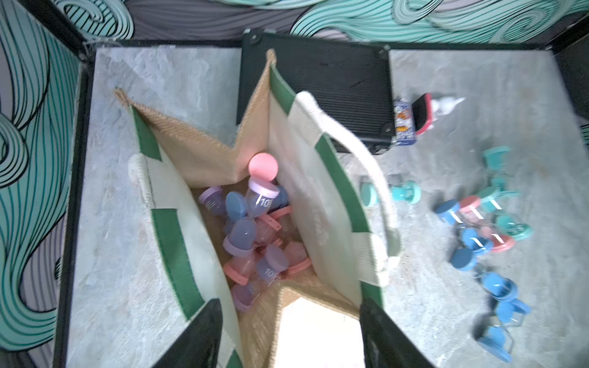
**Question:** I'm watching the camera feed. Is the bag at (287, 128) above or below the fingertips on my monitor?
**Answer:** above

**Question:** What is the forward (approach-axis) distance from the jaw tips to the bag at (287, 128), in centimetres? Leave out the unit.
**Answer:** 17.4

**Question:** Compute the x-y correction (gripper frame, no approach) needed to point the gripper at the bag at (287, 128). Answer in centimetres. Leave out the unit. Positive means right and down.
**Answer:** [-0.4, -3.9]

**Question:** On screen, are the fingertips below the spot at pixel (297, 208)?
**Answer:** yes

